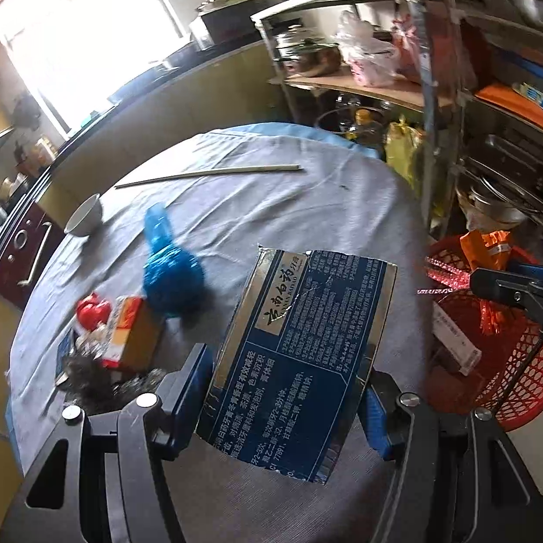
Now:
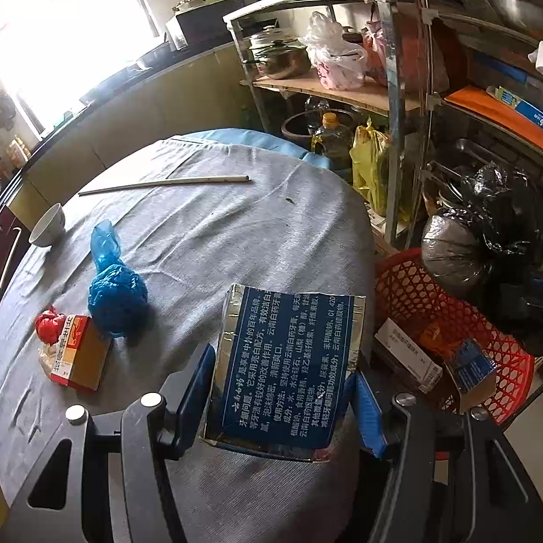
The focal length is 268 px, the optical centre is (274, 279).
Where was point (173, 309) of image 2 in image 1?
[234, 289]
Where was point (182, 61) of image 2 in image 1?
[208, 61]
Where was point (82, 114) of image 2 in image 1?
[111, 112]
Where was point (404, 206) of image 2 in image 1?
[438, 201]
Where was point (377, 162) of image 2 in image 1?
[411, 158]
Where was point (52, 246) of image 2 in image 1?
[90, 236]
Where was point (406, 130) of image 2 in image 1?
[439, 126]
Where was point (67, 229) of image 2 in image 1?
[105, 220]
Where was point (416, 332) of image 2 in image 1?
[459, 316]
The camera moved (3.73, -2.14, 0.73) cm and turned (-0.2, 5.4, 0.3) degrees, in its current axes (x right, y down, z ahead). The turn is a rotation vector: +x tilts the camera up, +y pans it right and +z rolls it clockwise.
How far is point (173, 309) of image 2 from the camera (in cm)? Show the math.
Match in image 1: (234, 289)
Lens distortion: too large to triangulate
Depth ≈ 26.4 cm
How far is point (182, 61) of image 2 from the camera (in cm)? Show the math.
Match in image 1: (208, 61)
Lens distortion: too large to triangulate
Depth ≈ 101.1 cm
